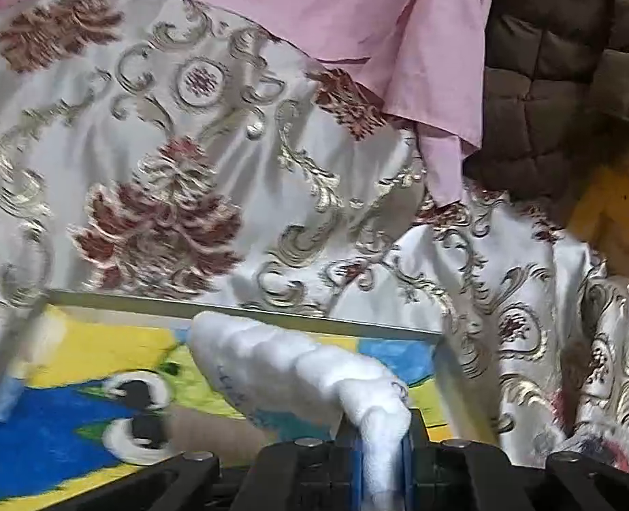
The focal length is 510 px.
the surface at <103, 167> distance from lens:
45.0 cm
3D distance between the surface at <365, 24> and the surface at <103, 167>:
55.5 cm
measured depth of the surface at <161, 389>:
36.1 cm
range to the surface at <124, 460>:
30.2 cm
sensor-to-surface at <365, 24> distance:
81.3 cm
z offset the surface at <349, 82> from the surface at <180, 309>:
23.1 cm
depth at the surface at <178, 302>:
40.4 cm
